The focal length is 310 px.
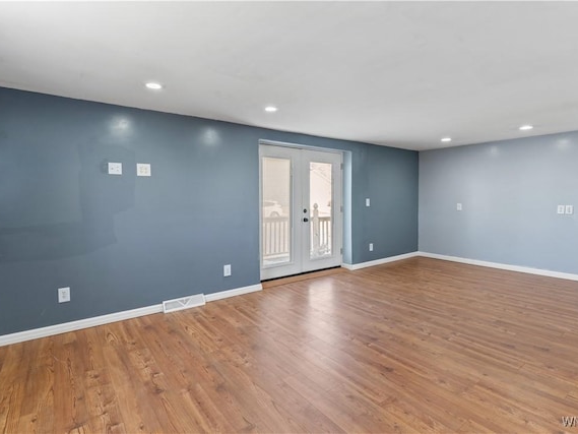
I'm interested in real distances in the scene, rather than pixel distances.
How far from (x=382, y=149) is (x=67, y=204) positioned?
16.8 ft

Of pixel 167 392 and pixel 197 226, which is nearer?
pixel 167 392

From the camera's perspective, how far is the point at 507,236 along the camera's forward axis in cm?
537

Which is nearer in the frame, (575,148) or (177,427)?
(177,427)

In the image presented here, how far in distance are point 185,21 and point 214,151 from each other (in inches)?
89.9

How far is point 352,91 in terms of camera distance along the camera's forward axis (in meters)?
2.95

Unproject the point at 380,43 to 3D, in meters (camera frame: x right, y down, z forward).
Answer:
(0.60, -1.14, 2.02)

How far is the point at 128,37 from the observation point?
1987 mm

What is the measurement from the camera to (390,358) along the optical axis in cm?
251

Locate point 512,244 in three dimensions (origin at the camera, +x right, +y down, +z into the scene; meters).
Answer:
(3.91, 0.48, 5.31)

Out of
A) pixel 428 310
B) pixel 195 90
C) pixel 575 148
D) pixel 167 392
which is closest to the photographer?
pixel 167 392

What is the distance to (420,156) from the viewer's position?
677cm

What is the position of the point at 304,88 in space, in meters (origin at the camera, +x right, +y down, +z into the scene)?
(0.14, -1.18, 2.86)

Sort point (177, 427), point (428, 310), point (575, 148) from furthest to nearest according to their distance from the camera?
point (575, 148), point (428, 310), point (177, 427)

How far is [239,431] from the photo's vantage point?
5.76 feet

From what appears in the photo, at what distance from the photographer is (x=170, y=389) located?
84.9 inches

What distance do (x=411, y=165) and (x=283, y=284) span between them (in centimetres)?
398

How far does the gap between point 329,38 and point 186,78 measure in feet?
4.32

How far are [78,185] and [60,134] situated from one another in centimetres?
51

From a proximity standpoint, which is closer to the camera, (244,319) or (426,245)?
(244,319)

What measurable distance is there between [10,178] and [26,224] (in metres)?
0.43

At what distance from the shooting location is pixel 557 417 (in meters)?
1.79

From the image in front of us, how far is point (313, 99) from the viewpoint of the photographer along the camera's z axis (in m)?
3.15
